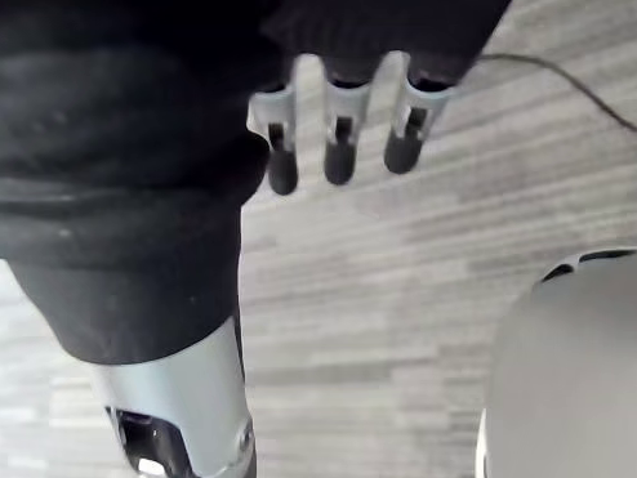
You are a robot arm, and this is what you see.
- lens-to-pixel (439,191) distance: 65.3 cm
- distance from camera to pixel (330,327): 69.7 cm
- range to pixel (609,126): 55.4 cm
